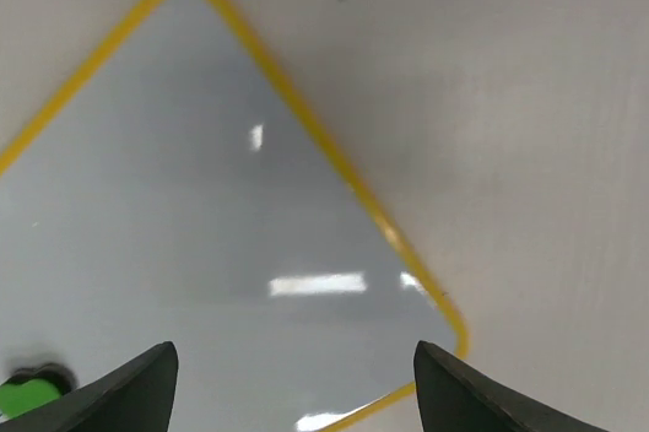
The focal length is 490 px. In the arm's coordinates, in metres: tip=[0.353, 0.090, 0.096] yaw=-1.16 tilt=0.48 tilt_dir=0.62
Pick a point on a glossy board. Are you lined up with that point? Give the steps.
Glossy board: at (176, 210)
Going straight down, the gripper lands at: (313, 247)
Error right in the picture ≈ -0.067 m
Error up in the picture ≈ 0.017 m
Picture right, in the arm's axes = (cos(yaw), sin(yaw)) = (cos(-1.16), sin(-1.16)) = (0.399, -0.917)
Picture up, in the arm's axes = (-sin(yaw), cos(yaw)) = (0.917, 0.399)
Move = error right * picture right + error up * picture up = -0.067 * (0.399, -0.917) + 0.017 * (0.917, 0.399) = (-0.011, 0.068) m
Target = tip + move = (0.353, 0.090) + (-0.011, 0.068) = (0.342, 0.158) m
Distance to move = sqrt((-0.011)^2 + 0.068^2) = 0.069 m
Lined up (within 0.02 m)? 0.069 >= 0.02, so no
